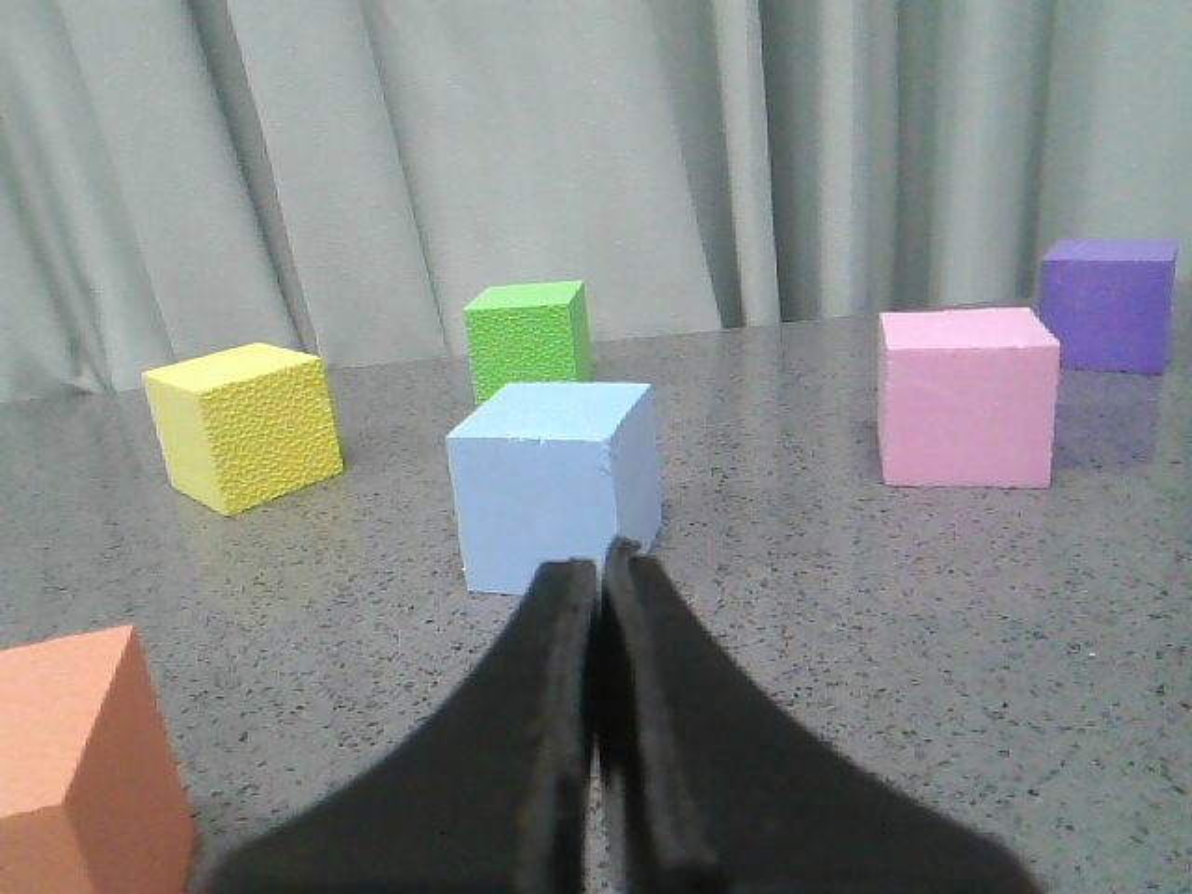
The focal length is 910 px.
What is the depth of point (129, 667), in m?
0.20
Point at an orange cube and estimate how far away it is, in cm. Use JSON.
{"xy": [94, 799], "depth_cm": 17.0}
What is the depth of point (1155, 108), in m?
0.63
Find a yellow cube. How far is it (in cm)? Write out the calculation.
Position in the image: (243, 414)
Opposite edges: (163, 449), (331, 405)
Size in the image = √((331 − 163)² + (449 − 405)²) = 174 px
Actual size ≈ 8.2 cm
Distance = focal length × actual size / size in the image = 910 × 8.2 / 174 = 42.9 cm
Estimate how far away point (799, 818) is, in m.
0.06
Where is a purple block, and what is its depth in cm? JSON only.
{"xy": [1103, 287], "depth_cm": 47.6}
